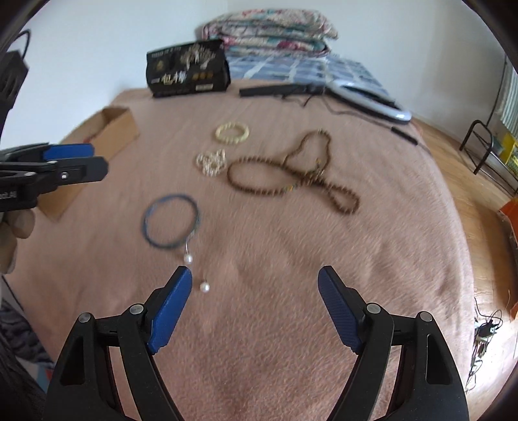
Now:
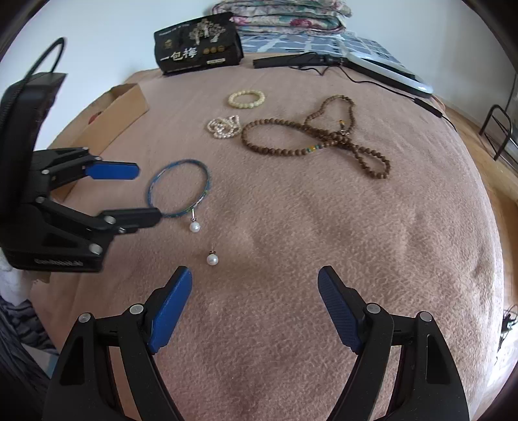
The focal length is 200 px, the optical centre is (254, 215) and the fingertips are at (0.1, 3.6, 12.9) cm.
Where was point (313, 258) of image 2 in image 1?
[289, 285]
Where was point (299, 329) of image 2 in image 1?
[278, 343]
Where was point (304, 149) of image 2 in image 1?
[283, 188]
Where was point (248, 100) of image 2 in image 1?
[233, 134]
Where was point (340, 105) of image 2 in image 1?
[318, 142]
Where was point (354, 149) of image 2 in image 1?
[327, 187]
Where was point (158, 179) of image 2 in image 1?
[152, 212]
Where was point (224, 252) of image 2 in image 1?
[214, 280]
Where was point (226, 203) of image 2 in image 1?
[214, 238]
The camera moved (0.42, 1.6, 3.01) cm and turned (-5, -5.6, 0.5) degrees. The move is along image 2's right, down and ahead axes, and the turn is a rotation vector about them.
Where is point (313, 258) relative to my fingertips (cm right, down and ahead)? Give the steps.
In image 1: (289, 285)
Lens distortion: small
Without the rotation = (289, 285) rotated by (5, 5.6, -0.5) degrees = (309, 267)
Parallax in y = 267 − 258 = 9 px, too small to triangulate
Estimated depth ≈ 13.9 cm
Right of the camera ≈ 4.3 cm
Down from the camera ≈ 3.2 cm
From the fingertips = (right, down, depth) − fingertips = (4.3, 3.2, 13.9) − (0.1, 3.6, 12.9) = (4.2, -0.4, 1.0) cm
Between the fingers? maybe
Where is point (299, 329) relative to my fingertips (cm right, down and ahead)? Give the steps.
In image 1: (278, 343)
Lens distortion: too large to triangulate
Estimated depth ≈ 11.5 cm
Right of the camera ≈ 3.0 cm
Down from the camera ≈ 7.6 cm
From the fingertips = (right, down, depth) − fingertips = (3.0, 7.6, 11.5) − (0.1, 3.6, 12.9) = (2.9, 4.0, -1.4) cm
Between the fingers? no
